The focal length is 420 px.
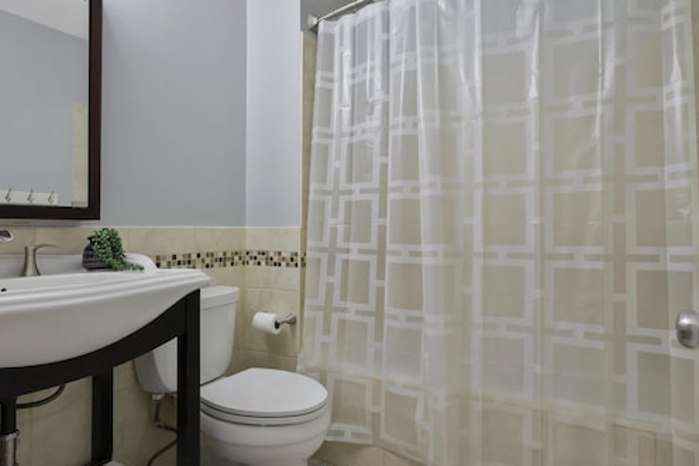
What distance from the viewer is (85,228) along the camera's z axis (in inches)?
55.3

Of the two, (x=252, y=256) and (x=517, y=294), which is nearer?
(x=517, y=294)

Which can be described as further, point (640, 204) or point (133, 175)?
point (133, 175)

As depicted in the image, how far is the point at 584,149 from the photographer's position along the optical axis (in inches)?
52.7

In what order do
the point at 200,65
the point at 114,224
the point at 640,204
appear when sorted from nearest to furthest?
the point at 640,204 < the point at 114,224 < the point at 200,65

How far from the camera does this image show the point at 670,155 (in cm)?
121

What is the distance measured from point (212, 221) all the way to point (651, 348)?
169 cm

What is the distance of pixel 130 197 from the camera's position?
1546mm

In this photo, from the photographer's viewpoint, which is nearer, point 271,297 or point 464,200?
point 464,200

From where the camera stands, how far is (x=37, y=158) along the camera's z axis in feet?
4.22

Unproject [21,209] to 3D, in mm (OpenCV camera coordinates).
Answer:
(-939, -69, 1230)

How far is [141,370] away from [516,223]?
1.41m

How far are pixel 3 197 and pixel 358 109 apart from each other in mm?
1246

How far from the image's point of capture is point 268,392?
146 centimetres

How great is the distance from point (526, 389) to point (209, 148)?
1578 millimetres

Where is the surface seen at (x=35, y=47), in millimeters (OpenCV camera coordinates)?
(-938, -558, 1284)

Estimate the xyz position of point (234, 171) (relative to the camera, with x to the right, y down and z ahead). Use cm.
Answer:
(-53, -29, 195)

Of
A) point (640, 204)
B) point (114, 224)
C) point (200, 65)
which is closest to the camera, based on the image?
point (640, 204)

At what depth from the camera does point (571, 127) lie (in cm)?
136

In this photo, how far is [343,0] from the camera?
2131 millimetres

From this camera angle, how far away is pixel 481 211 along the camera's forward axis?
147 centimetres

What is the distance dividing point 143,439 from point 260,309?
0.66 m

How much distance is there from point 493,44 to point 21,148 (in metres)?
1.56
